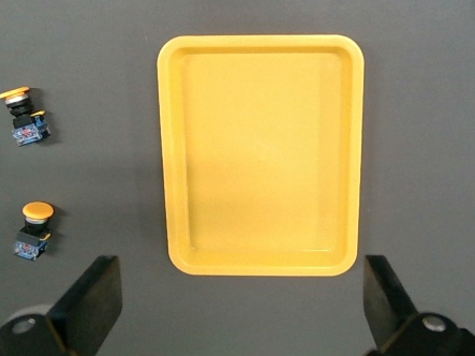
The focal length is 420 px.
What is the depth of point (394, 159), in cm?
57.9
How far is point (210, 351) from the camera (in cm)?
65.1
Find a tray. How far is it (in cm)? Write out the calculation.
Location: (262, 112)
Opposite edges: (260, 35), (260, 275)
Size in pixels = 275 - 35 = 240 px
Actual size ~ 33.3 cm
Distance from the camera = focal length * actual size / size in pixels = 420 * 33.3 / 240 = 58.3 cm
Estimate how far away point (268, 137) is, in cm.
57.9
